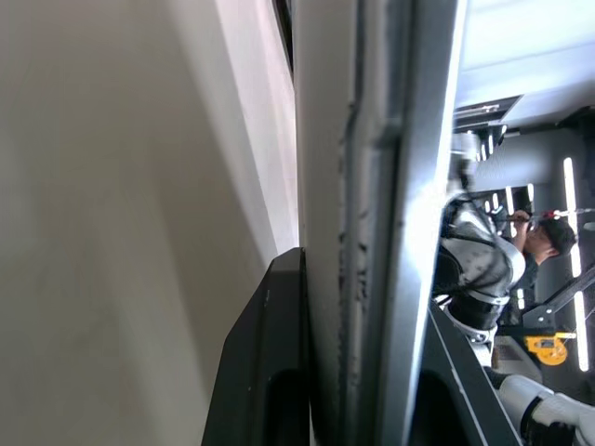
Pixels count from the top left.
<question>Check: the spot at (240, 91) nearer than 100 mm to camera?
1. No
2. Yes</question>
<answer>1. No</answer>
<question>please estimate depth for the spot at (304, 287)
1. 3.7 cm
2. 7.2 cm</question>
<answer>2. 7.2 cm</answer>
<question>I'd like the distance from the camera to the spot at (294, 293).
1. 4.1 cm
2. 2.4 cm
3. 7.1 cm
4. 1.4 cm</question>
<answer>3. 7.1 cm</answer>
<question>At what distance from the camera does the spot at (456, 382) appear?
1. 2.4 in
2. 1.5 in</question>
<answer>1. 2.4 in</answer>
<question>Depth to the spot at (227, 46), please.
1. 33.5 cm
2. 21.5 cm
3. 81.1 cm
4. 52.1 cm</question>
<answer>2. 21.5 cm</answer>
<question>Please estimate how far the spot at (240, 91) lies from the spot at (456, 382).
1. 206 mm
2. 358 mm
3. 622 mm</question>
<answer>1. 206 mm</answer>
